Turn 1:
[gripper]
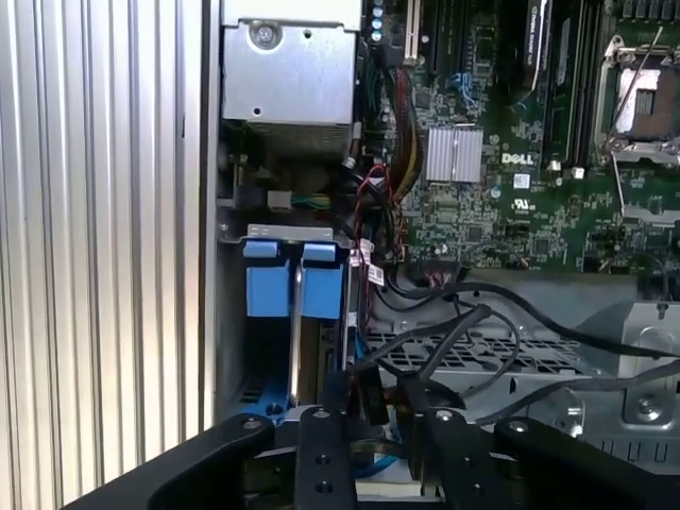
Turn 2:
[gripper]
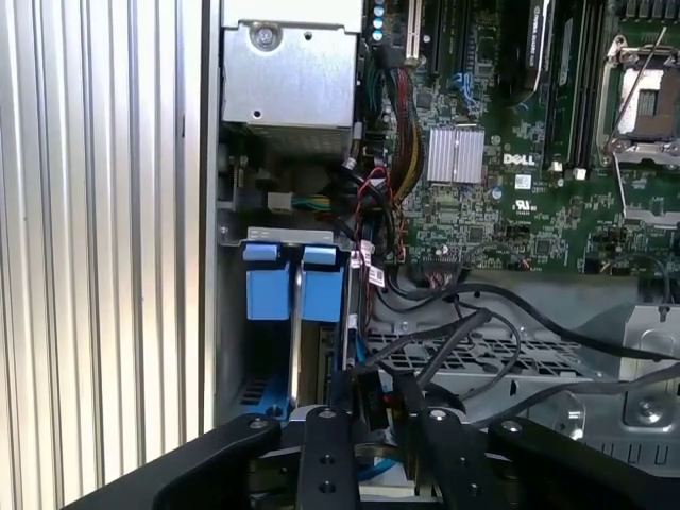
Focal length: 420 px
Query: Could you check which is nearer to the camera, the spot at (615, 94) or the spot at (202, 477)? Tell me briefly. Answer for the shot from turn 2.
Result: Should be the spot at (202, 477).
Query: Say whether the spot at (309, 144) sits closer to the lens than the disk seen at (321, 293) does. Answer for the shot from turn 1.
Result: no
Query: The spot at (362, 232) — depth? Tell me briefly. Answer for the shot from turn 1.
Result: About 12.3 inches.
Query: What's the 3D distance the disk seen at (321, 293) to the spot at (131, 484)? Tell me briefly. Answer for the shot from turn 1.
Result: About 5.7 inches, straight-line.
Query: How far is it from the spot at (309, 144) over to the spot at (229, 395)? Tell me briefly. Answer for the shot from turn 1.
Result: About 6.5 inches.
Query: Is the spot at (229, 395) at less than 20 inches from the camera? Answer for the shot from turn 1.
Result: yes
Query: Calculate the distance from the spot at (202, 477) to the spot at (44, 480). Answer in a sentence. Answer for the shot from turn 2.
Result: It's about 16.8 inches.
